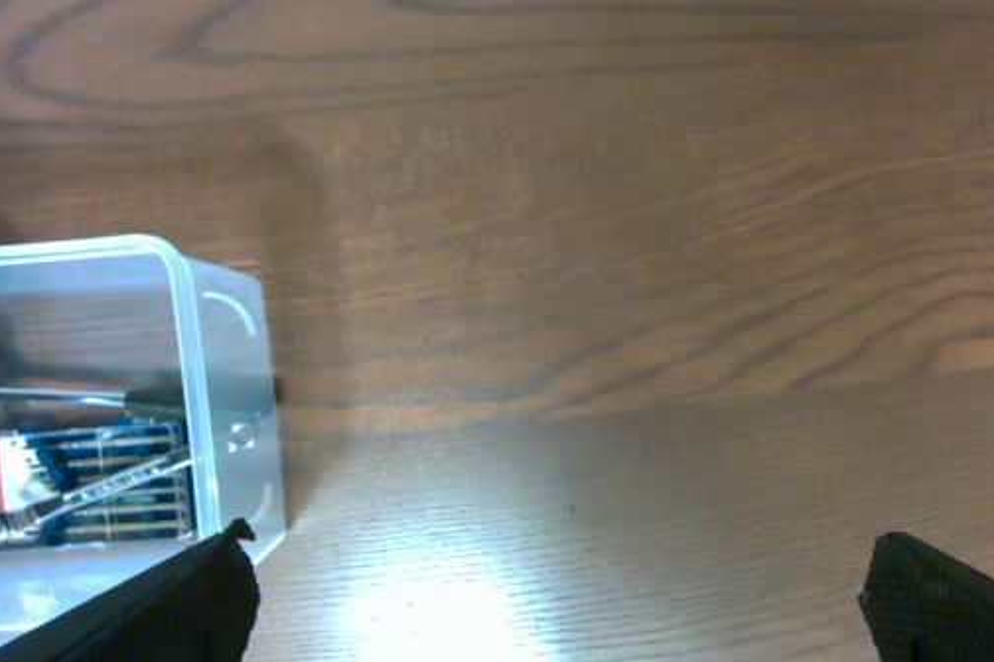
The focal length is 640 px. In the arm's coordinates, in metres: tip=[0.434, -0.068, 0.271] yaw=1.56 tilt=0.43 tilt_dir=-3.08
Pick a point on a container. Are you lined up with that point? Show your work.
Container: pixel (97, 312)
Where the gripper would land: (573, 411)
Gap right in the picture ≈ -0.291 m
Gap up in the picture ≈ 0.058 m
Picture right, in the arm's axes = (cos(yaw), sin(yaw)) = (cos(1.56), sin(1.56)) = (0.011, 1.000)
Picture up, in the arm's axes = (-sin(yaw), cos(yaw)) = (-1.000, 0.011)
Move = gap right × picture right + gap up × picture up = -0.291 × (0.011, 1.000) + 0.058 × (-1.000, 0.011) = (-0.061, -0.290) m
New position = tip + move = (0.434, -0.068) + (-0.061, -0.290) = (0.373, -0.358) m
Distance to move = √((-0.061)² + (-0.290)²) = 0.296 m
Lined up (within 0.02 m)? 0.296 ≥ 0.02, so no
